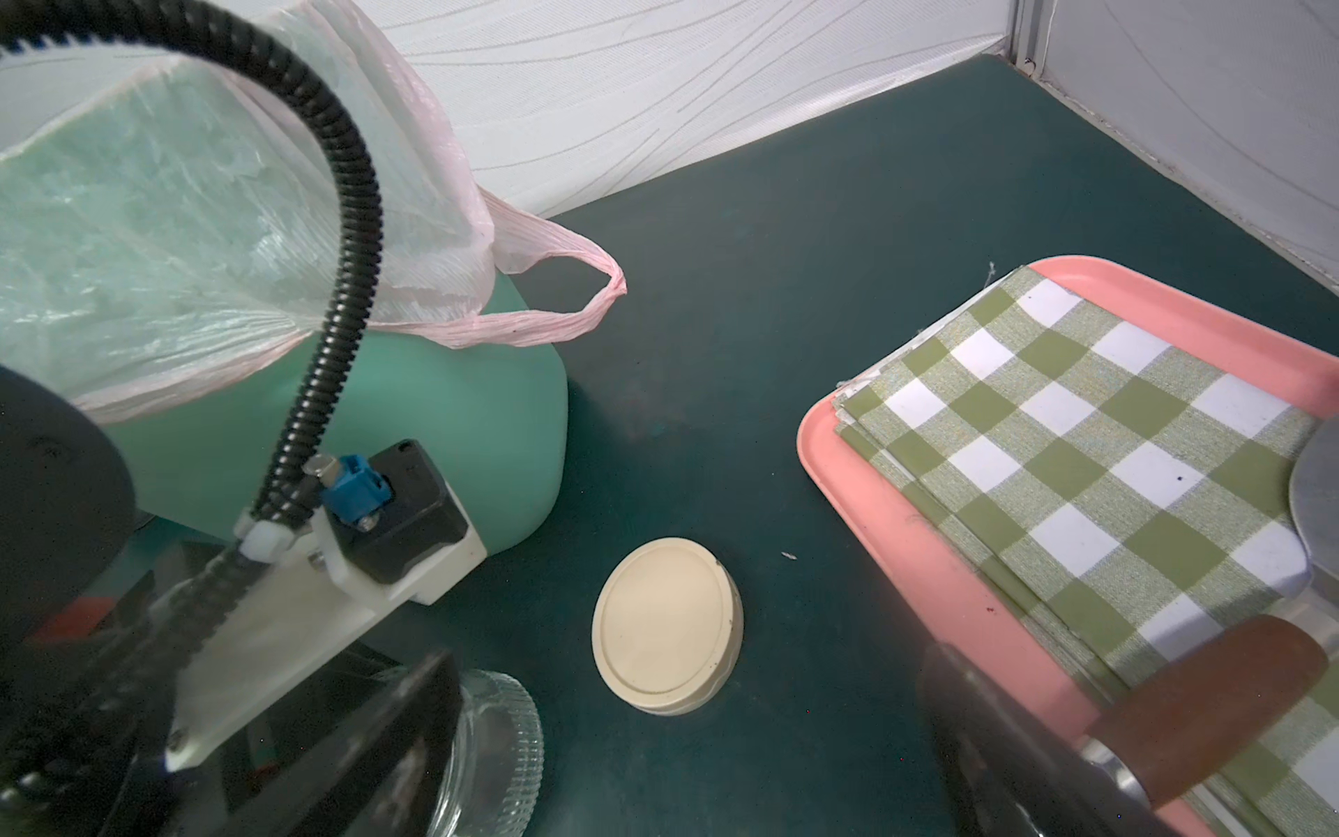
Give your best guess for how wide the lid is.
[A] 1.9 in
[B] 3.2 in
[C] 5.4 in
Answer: B
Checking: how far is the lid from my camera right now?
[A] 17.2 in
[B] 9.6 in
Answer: B
